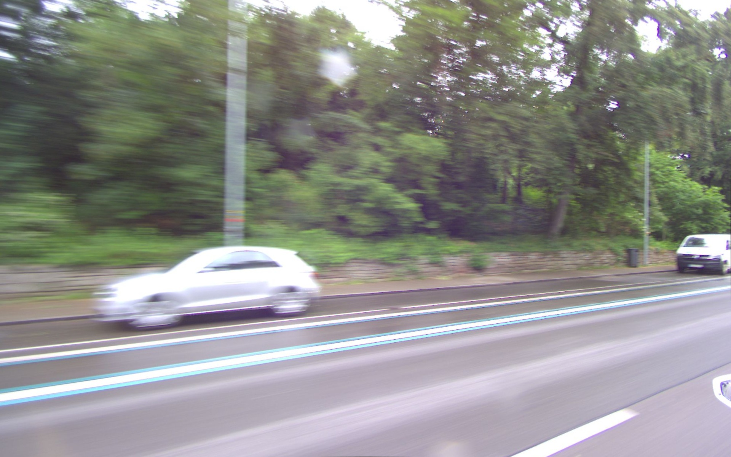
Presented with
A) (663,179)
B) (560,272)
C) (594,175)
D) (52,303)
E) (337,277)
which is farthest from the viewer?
(663,179)

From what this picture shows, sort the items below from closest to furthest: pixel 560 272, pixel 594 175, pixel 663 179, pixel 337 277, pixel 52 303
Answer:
pixel 52 303
pixel 337 277
pixel 560 272
pixel 594 175
pixel 663 179

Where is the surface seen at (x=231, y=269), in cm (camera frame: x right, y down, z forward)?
(-266, 73, 731)

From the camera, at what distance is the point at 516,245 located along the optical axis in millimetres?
17712

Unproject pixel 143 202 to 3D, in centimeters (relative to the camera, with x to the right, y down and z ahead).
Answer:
(-789, -99, 1316)

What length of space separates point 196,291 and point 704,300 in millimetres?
11828

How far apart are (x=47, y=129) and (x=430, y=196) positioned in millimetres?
13074

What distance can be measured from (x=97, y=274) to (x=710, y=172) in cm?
3919

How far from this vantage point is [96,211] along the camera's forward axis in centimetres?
1063

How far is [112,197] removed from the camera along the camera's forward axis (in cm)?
1038

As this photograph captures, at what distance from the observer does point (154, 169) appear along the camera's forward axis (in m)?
11.0

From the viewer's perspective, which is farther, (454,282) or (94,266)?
(454,282)

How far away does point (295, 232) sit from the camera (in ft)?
43.5

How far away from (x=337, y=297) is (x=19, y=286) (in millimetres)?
7308

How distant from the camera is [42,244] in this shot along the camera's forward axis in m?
9.00

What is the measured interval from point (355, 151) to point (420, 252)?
511 centimetres

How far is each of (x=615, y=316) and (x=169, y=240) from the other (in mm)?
11239

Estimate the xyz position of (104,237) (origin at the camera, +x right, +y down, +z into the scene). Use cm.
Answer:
(-709, 16, 1007)

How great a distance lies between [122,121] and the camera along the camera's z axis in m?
9.17

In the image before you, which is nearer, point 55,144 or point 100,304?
point 100,304

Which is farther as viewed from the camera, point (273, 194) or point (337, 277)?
point (273, 194)

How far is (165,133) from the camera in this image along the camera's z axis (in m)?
11.8

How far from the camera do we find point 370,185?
45.4 feet
